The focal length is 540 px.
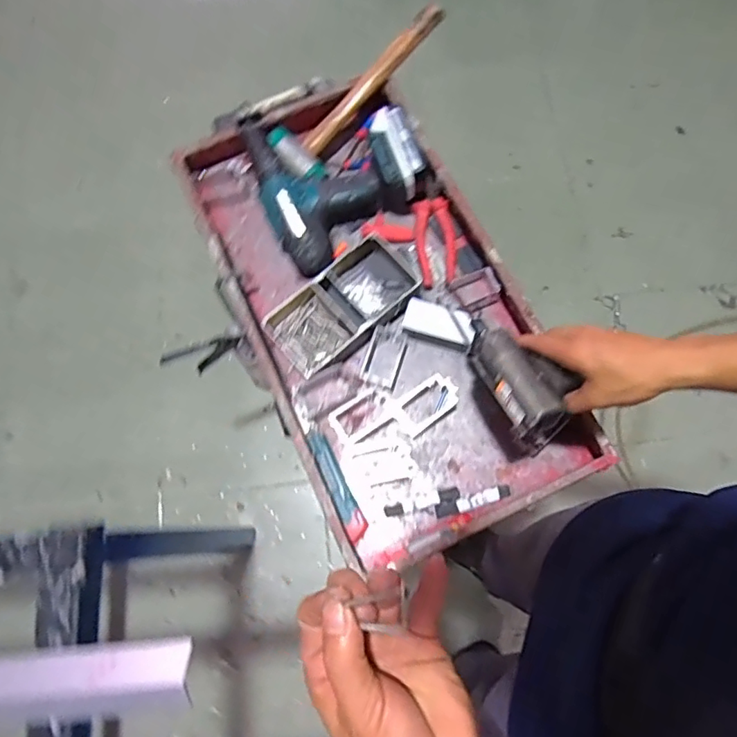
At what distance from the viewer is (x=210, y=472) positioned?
133.4 cm

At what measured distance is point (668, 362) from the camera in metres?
0.478

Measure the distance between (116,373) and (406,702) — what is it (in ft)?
4.584

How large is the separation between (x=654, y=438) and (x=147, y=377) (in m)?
1.380

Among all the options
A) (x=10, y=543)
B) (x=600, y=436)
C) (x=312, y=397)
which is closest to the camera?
(x=10, y=543)

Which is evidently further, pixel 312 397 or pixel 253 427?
pixel 253 427

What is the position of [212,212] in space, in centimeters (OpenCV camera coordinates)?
(-23.1, -23.0, 79.3)

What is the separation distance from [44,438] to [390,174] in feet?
3.788

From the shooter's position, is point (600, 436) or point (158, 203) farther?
point (158, 203)

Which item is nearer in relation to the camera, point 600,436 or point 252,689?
point 600,436

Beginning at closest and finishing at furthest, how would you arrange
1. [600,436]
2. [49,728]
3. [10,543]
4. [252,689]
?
[49,728]
[10,543]
[600,436]
[252,689]

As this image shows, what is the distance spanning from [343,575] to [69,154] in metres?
1.686

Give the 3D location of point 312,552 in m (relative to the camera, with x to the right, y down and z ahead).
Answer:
(-0.134, 0.441, 1.287)

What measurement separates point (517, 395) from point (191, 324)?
106.9 cm

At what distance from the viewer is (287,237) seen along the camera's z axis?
2.518ft

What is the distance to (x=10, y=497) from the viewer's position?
1324 millimetres

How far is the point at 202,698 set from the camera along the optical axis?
3.957ft

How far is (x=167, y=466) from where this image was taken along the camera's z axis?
53.23 inches

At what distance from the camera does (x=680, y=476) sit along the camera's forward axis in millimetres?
1446

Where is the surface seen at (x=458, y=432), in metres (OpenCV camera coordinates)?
(0.122, 0.086, 0.723)

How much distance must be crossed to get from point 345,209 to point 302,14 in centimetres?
114.8

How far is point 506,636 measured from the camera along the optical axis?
1240 mm

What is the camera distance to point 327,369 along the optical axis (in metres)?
0.710
